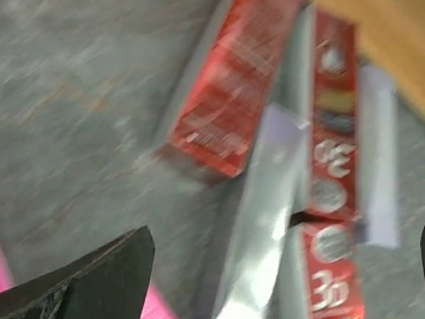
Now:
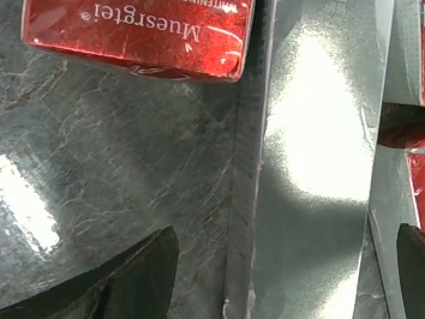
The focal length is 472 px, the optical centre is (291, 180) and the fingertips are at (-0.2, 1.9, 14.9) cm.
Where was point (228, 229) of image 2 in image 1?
[206, 258]
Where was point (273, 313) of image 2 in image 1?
[237, 276]
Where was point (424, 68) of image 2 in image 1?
[308, 196]
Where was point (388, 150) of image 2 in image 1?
[290, 230]
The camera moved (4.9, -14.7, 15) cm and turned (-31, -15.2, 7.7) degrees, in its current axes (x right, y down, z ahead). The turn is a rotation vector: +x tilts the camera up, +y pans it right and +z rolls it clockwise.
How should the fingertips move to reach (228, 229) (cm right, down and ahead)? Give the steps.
In image 1: (206, 258)
Lens distortion: small
With the camera's turn undone = (206, 258) rotated by (31, 15.2, -7.7) degrees = (327, -5)
Parallax in y = -5 - 229 = -234 px
Pixels from centre = -5 - 180 = -185 px
Depth = (focal length × move down - pixels from centre × move ahead) / parallax = (472 × (-14.7) - (-185) × 15) / (-234) = (-6938.4 - (-2775)) / (-234) = -4163.4 / (-234) = 17.8 cm
Right of the camera = (x - centre x) × depth / focal length = (228 - 291) × 17.8 / 472 = -2.4 cm
Down from the camera = (y - centre y) × depth / focal length = (229 - 180) × 17.8 / 472 = 1.8 cm
Offset = (right, down, depth) - fingertips = (-2.4, 1.8, 17.8) - (-0.2, 1.9, 14.9) = (-2.2, -0.1, 2.9) cm
Would closing now pinch that exact spot? no
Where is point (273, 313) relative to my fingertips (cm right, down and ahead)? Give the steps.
In image 1: (237, 276)
Lens distortion: small
With the camera's turn undone = (237, 276) rotated by (31, 15.2, -7.7) degrees = (362, 10)
Parallax in y = 10 - 313 = -303 px
Pixels from centre = 10 - 180 = -170 px
Depth = (focal length × move down - pixels from centre × move ahead) / parallax = (472 × (-14.7) - (-170) × 15) / (-303) = (-6938.4 - (-2550)) / (-303) = -4388.4 / (-303) = 14.5 cm
Right of the camera = (x - centre x) × depth / focal length = (273 - 291) × 14.5 / 472 = -0.6 cm
Down from the camera = (y - centre y) × depth / focal length = (313 - 180) × 14.5 / 472 = 4.1 cm
Offset = (right, down, depth) - fingertips = (-0.6, 4.1, 14.5) - (-0.2, 1.9, 14.9) = (-0.4, 2.2, -0.4) cm
Would closing now pinch that exact spot? maybe
